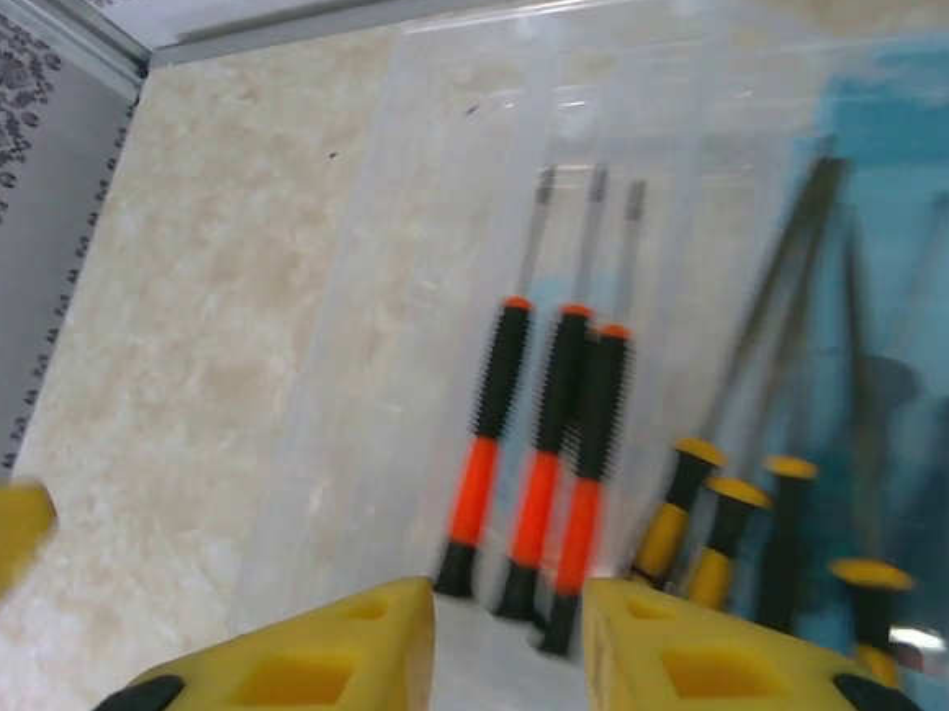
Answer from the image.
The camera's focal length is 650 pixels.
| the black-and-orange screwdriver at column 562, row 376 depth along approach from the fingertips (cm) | 10 |
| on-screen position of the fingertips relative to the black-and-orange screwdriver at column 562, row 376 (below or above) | below |
